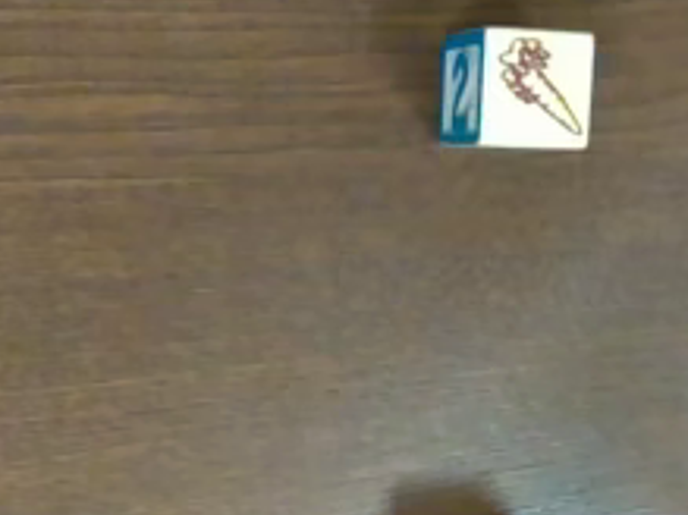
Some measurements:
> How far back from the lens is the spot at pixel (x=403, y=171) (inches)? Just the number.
11.4
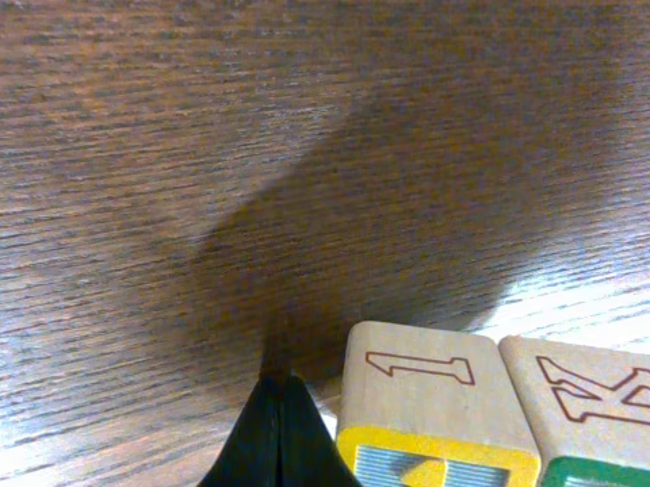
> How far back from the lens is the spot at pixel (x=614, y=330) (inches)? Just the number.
5.3
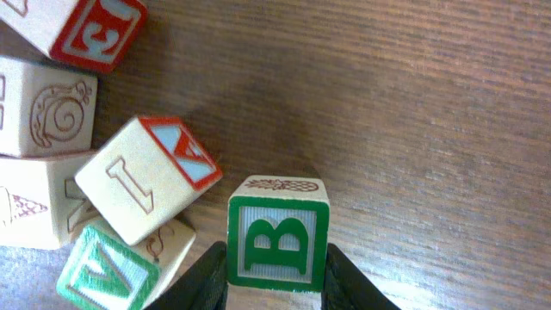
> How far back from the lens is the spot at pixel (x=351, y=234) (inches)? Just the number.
4.4
